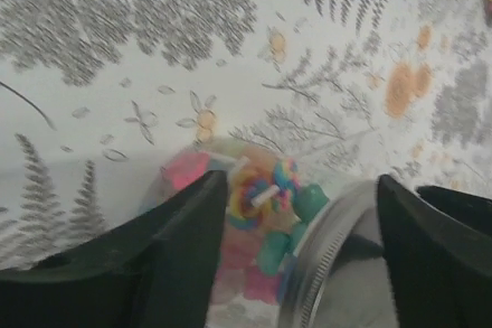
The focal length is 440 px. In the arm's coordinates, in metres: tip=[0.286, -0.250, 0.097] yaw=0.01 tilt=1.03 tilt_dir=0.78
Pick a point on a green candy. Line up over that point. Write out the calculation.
Green candy: pixel (312, 199)
Spot straight below the gripper: (164, 143)
Offset right in the image ≈ 0.012 m
Offset up in the image ≈ -0.010 m
Image right, in the arm's axes = (cos(yaw), sin(yaw)) = (cos(0.01), sin(0.01)) = (1.000, 0.010)
Image up, in the arm's axes = (-sin(yaw), cos(yaw)) = (-0.010, 1.000)
Move = offset right · image right + offset up · image up = 0.012 · (1.000, 0.010) + (-0.010) · (-0.010, 1.000) = (0.012, -0.010) m
Goal = tip + move = (0.286, -0.250) + (0.012, -0.010) = (0.298, -0.260) m
Distance to move = √(0.012² + (-0.010)²) = 0.016 m
Lined up before moving (within 0.02 m)? 0.016 < 0.02, so yes
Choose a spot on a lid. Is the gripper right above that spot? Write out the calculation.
Lid: pixel (337, 325)
Spot straight below the gripper: (164, 143)
Offset right in the image ≈ 0.002 m
Offset up in the image ≈ -0.048 m
Image right, in the arm's axes = (cos(yaw), sin(yaw)) = (cos(0.01), sin(0.01)) = (1.000, 0.010)
Image up, in the arm's axes = (-sin(yaw), cos(yaw)) = (-0.010, 1.000)
Move = offset right · image right + offset up · image up = 0.002 · (1.000, 0.010) + (-0.048) · (-0.010, 1.000) = (0.002, -0.048) m
Goal = tip + move = (0.286, -0.250) + (0.002, -0.048) = (0.288, -0.298) m
Distance to move = √(0.002² + (-0.048)²) = 0.048 m
Lined up (within 0.02 m)? 0.048 ≥ 0.02, so no
